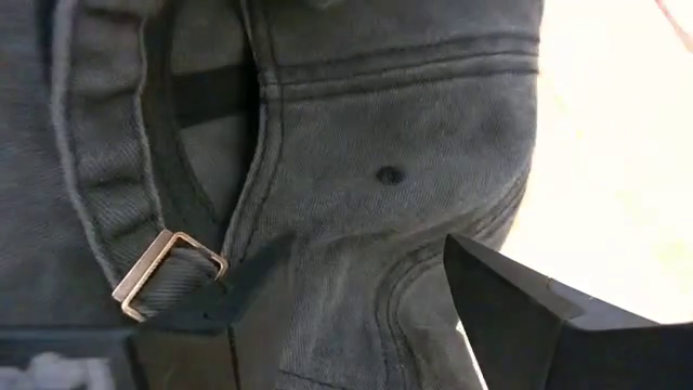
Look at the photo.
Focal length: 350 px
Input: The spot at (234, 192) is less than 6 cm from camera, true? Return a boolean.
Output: false
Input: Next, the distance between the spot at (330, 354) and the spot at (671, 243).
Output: 12.9 cm
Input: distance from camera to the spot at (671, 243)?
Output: 12.6 cm
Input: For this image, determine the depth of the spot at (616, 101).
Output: 12.3 cm
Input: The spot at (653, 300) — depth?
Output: 13.0 cm
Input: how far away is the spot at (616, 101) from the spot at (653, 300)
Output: 7.5 cm
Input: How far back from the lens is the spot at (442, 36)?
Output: 11.7 cm
